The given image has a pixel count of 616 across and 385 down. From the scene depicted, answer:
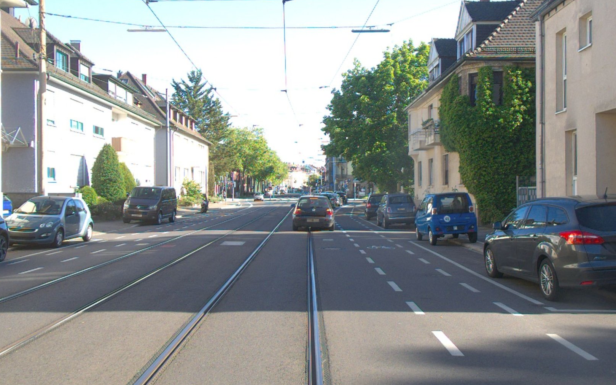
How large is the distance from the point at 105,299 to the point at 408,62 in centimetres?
3931

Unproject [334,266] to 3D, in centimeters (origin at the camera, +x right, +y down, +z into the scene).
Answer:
(57, 149, 1300)

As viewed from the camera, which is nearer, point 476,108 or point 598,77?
point 598,77

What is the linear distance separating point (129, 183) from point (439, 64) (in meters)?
20.4

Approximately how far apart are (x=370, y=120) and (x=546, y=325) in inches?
1434

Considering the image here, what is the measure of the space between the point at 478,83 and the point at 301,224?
9569 mm

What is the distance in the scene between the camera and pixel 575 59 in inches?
632

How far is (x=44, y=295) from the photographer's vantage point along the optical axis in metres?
9.44

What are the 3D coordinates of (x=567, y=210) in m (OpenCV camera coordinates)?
(3.83, 0.26, 8.98)

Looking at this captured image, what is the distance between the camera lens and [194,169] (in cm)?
7163

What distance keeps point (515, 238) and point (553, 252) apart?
1.60m

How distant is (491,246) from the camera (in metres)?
11.8

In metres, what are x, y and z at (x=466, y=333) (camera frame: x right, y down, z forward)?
(1.77, 1.50, 6.82)

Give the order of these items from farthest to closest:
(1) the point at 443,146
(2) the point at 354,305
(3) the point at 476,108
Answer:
1. (1) the point at 443,146
2. (3) the point at 476,108
3. (2) the point at 354,305

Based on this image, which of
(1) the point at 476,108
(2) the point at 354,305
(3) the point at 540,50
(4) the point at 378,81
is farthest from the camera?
(4) the point at 378,81

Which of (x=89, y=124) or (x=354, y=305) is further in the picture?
(x=89, y=124)

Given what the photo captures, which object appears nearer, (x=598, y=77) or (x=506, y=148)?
(x=598, y=77)

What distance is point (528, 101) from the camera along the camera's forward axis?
1016 inches

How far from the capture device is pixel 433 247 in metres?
17.8

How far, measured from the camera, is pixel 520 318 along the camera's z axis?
7755 millimetres

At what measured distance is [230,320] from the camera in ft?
24.9

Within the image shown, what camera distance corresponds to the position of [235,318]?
7588mm

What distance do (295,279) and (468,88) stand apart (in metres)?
18.2
